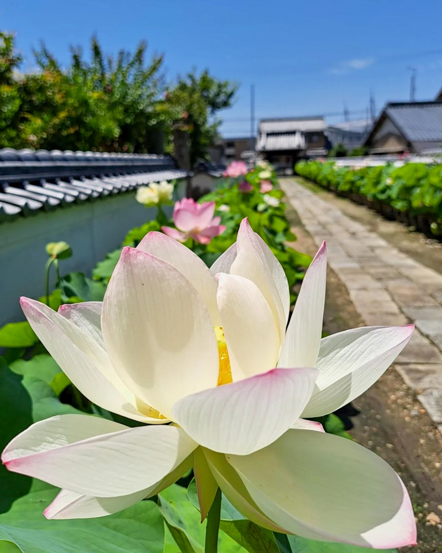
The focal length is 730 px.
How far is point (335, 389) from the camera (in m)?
0.922
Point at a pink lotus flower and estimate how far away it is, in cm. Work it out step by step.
Position in the image: (194, 222)
Opposite edges: (161, 227), (225, 225)
Size in the image = sqrt((225 - 161)^2 + (227 - 225)^2) = 64 px
Physical size: about 18.0 cm
Distance = focal length * physical size / size in the image = 730 * 18.0 / 64 = 205.3 cm
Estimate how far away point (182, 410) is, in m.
0.863
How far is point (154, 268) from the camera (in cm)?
88.8
